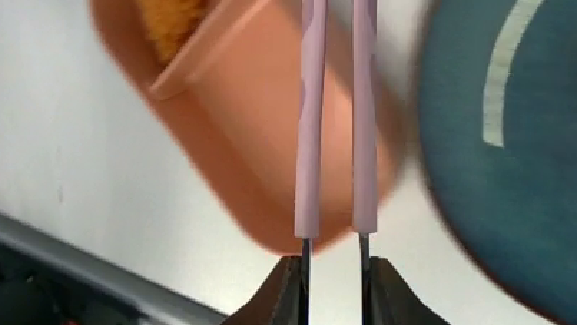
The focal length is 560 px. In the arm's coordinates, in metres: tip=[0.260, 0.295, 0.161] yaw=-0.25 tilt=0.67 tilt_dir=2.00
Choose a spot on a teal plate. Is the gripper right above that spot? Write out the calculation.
Teal plate: pixel (534, 188)
Spot straight below the gripper: (462, 148)
Gap right in the image ≈ 0.032 m
Gap up in the image ≈ -0.018 m
Image right, in the arm's axes = (cos(yaw), sin(yaw)) = (cos(-0.25), sin(-0.25)) = (0.969, -0.247)
Image up, in the arm's axes = (-sin(yaw), cos(yaw)) = (0.247, 0.969)
Move = gap right * image right + gap up * image up = 0.032 * (0.969, -0.247) + (-0.018) * (0.247, 0.969) = (0.027, -0.025) m
Target = tip + move = (0.260, 0.295) + (0.027, -0.025) = (0.287, 0.270) m
Distance to move = sqrt(0.027^2 + (-0.025)^2) = 0.037 m
Lined up (within 0.02 m)? 0.037 >= 0.02, so no
